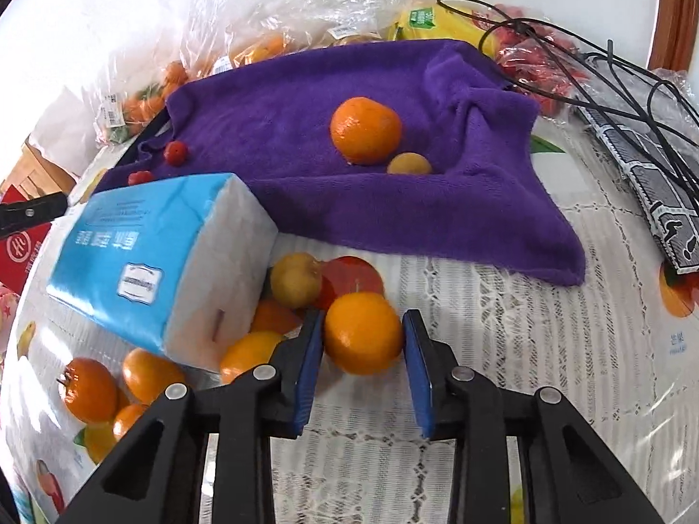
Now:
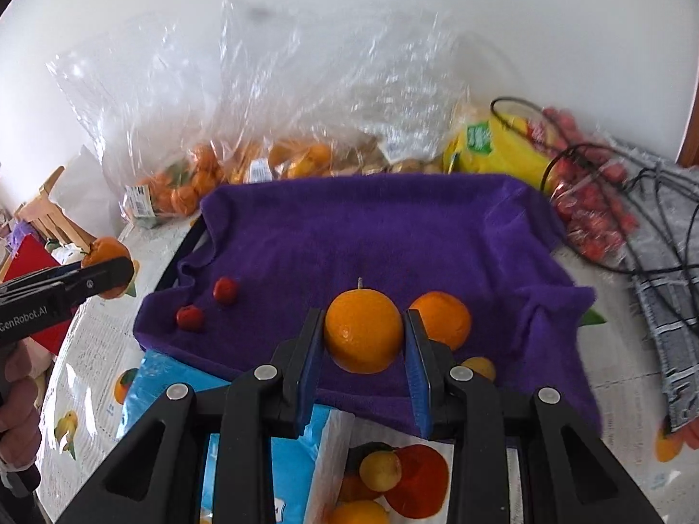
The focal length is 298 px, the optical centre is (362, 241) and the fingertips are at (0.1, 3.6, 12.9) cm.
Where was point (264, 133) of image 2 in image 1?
[226, 33]
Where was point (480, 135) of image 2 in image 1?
[423, 15]
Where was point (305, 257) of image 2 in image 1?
[253, 119]
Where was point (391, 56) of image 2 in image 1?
out of view
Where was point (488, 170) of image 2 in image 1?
[429, 37]
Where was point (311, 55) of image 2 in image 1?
out of view
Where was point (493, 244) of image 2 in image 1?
[432, 84]
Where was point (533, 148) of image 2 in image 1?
[476, 25]
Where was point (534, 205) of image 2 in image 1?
[472, 53]
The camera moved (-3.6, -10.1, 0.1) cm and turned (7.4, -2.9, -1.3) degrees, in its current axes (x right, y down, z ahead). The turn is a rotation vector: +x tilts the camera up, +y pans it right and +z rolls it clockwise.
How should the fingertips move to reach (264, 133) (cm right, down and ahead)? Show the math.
In image 1: (226, 33)
Lens distortion: too large to triangulate
Estimated depth ~ 30.7 cm
Right of the camera ~ -11.0 cm
Down from the camera ~ -12.2 cm
Offset = (right, down, depth) - fingertips = (-11.0, -12.2, 30.7) - (0.1, 3.6, 12.9) = (-11.1, -15.8, 17.8) cm
Between the fingers? no
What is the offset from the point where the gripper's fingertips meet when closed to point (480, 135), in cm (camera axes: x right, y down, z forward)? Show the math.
In image 1: (423, 15)
Lens distortion: too large to triangulate
Estimated depth ~ 27.2 cm
Right of the camera ~ 12.1 cm
Down from the camera ~ -10.8 cm
Offset = (right, down, depth) - fingertips = (12.1, -10.8, 27.2) - (0.1, 3.6, 12.9) = (12.0, -14.4, 14.3) cm
Between the fingers? no
